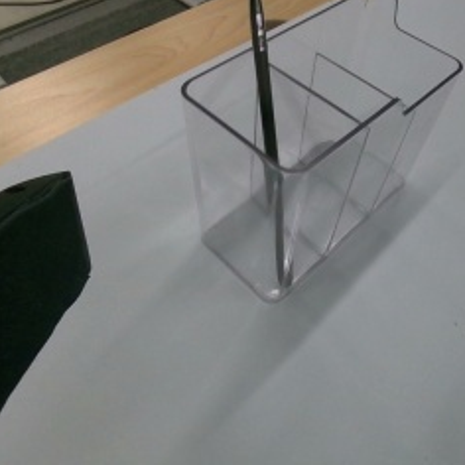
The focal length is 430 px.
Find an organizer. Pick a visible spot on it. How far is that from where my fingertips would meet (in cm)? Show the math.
Where the fingertips would meet: pixel (290, 210), depth ≈ 10.8 cm
Organizer: pixel (339, 71), depth ≈ 20.8 cm
Forward = object depth - fingertip depth = 20.8 - 10.8 = 10.0 cm
Right of the fingertips ≈ 2.8 cm
Down from the fingertips ≈ -7.2 cm
Distance = √(forward² + right² + down²) = √(10.0² + 2.8² + (-7.2)²) = 12.6 cm
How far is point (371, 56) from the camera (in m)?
0.237
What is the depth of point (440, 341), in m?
0.217
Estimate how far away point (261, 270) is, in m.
0.205
